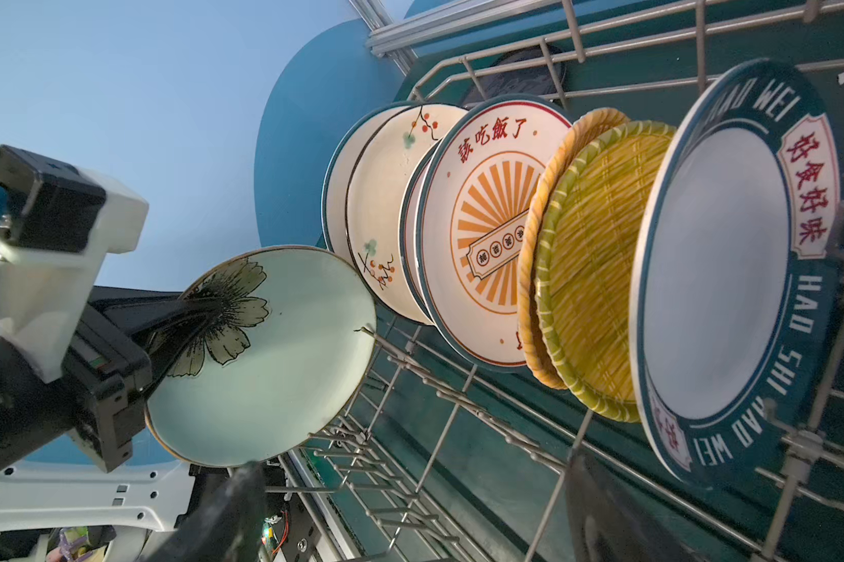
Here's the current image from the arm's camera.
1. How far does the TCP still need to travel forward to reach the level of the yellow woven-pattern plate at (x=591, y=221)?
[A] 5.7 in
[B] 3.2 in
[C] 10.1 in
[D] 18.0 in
A
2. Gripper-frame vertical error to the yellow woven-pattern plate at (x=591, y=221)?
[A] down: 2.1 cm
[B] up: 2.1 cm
B
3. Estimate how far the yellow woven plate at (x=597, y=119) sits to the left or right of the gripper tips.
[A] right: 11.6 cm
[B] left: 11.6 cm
A
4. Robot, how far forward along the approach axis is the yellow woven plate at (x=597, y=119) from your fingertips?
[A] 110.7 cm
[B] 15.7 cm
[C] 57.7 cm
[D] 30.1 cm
B
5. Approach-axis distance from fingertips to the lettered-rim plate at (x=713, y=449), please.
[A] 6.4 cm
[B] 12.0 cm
A
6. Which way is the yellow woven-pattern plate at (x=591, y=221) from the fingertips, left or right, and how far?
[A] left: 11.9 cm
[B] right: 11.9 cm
B
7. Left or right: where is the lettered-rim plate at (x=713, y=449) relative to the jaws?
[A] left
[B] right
B
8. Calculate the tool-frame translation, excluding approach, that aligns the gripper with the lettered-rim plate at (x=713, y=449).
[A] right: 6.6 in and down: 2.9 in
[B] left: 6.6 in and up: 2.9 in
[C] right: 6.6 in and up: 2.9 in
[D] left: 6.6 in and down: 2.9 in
A
